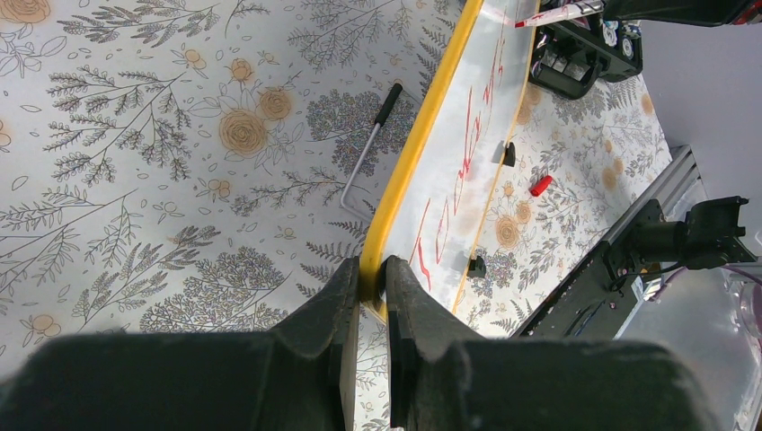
To push the red marker at (544, 183) away from the black handle at (395, 92), should I put my hand on the left or right side of the red marker at (544, 183), as seen from the camera?
left
If a divider were set up midway between the black handle at (395, 92) and the red marker at (544, 183), which compartment would the red marker at (544, 183) end up in, from the camera's view: left or right?
right
Trimming the image upward from its lower edge, which of the red marker at (544, 183) or the black handle at (395, 92) is the first to be trimmed off?
the red marker
